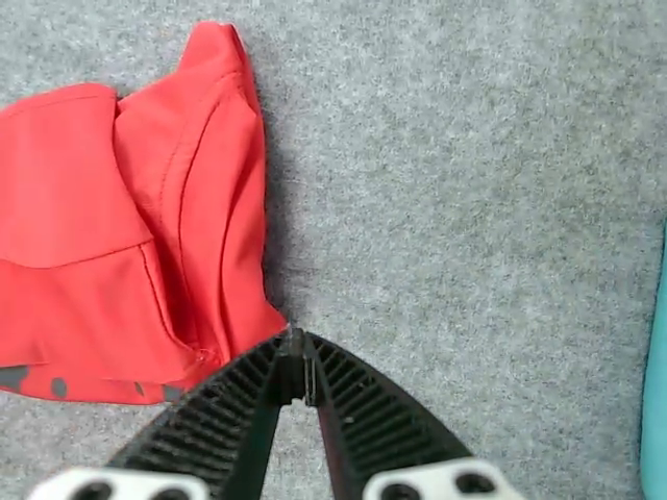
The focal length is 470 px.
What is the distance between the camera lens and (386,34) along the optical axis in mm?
213

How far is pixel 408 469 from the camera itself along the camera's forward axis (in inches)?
3.07

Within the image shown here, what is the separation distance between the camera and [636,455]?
230 mm

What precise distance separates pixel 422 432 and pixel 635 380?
0.192 m

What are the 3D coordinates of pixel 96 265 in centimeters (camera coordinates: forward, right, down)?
(19.4, -9.2, 0.7)

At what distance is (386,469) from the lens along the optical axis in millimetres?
79

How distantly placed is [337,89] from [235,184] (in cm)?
6.9

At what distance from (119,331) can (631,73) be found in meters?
0.246

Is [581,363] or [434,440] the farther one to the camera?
[581,363]

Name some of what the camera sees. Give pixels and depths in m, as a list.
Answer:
- crumpled red shirt (116, 230): 0.193 m

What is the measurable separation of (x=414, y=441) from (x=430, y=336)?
15.1 cm

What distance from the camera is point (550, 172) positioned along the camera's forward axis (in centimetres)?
21.6

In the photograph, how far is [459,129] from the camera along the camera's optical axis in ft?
0.711

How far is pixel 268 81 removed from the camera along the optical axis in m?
0.221

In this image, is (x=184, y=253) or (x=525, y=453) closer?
(x=184, y=253)

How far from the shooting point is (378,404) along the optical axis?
0.094m

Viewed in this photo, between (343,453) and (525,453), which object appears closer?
(343,453)

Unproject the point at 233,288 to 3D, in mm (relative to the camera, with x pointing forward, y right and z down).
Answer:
(197, -37, 17)
